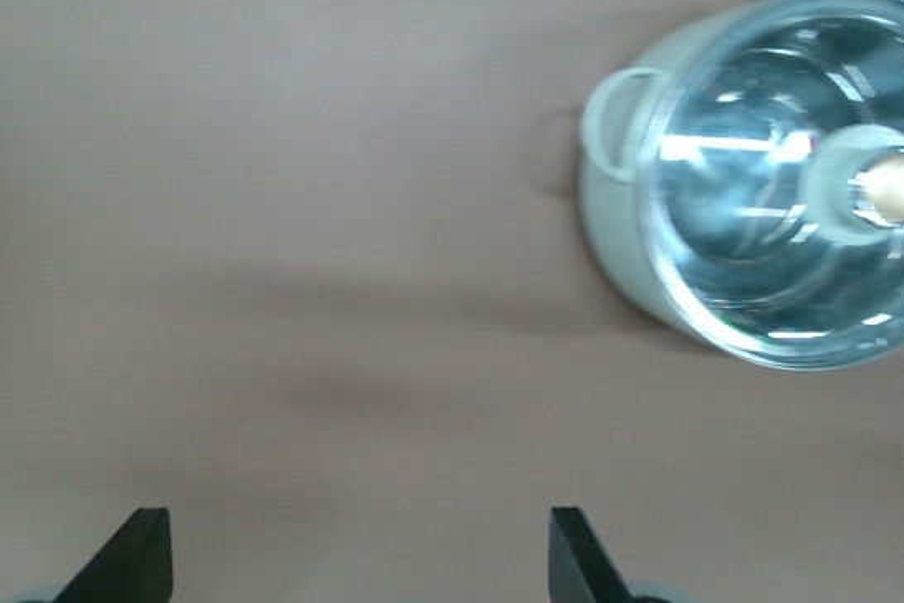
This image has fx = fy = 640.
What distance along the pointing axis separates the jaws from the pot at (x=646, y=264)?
Approx. 254 millimeters.
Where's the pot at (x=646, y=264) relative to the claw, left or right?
Right for the pot at (x=646, y=264).
